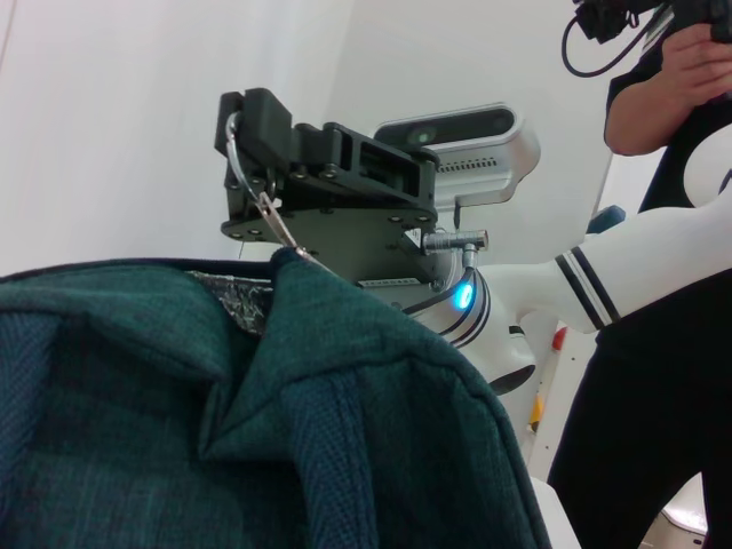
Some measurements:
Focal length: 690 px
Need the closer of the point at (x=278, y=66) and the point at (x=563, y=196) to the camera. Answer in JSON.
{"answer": "point at (x=278, y=66)"}

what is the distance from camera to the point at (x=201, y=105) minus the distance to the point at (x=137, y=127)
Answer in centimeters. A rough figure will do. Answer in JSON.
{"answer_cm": 12}

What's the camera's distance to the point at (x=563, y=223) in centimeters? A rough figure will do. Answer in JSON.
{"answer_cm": 135}

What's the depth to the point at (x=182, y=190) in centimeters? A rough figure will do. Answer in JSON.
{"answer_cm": 85}

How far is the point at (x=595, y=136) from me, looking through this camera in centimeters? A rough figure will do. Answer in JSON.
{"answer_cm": 134}

